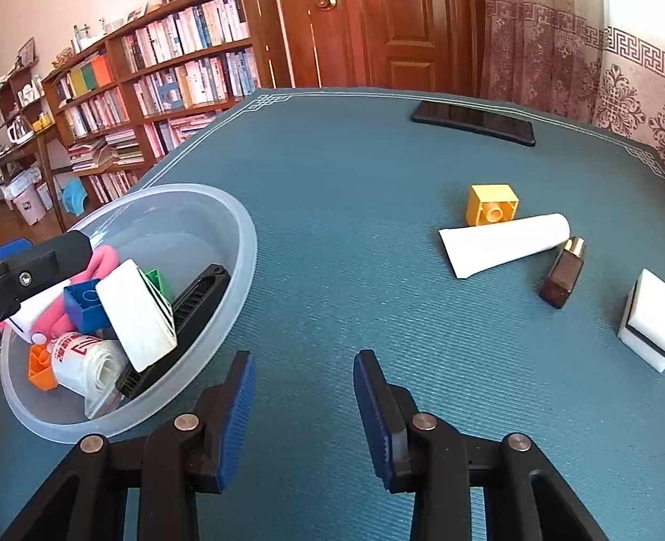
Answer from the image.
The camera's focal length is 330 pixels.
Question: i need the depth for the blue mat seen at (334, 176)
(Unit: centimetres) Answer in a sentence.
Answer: The depth of the blue mat seen at (334, 176) is 30 centimetres.

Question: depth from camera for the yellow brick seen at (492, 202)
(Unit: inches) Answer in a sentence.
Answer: The yellow brick seen at (492, 202) appears at a camera distance of 8 inches.

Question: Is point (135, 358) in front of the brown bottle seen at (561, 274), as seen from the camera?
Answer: Yes

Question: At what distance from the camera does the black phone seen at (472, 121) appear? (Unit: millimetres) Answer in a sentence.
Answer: The camera is separated from the black phone seen at (472, 121) by 353 millimetres.

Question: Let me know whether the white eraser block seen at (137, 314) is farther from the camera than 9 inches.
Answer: No

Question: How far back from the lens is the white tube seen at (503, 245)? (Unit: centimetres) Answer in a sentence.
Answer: The white tube seen at (503, 245) sits 19 centimetres from the camera.

